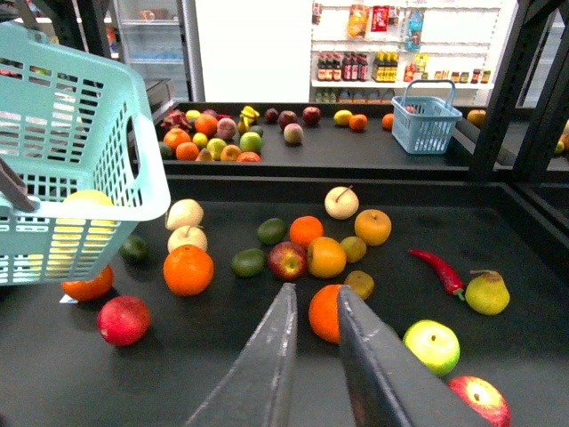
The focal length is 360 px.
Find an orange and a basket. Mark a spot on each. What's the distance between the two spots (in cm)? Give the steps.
Orange: at (188, 266), depth ≈ 64.9 cm
Basket: at (72, 104), depth ≈ 49.8 cm
Gap in the image plane ≈ 28.0 cm
Depth gap = 64.9 - 49.8 = 15.1 cm
Distance = √(gap in the image plane² + depth gap²) = √(28.0² + 15.1²) = 31.8 cm
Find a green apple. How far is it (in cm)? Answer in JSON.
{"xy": [429, 340], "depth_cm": 53.1}
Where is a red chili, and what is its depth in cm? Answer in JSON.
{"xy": [449, 277], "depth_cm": 70.0}
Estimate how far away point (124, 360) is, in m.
0.562
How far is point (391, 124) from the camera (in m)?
1.553
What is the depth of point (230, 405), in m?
0.059
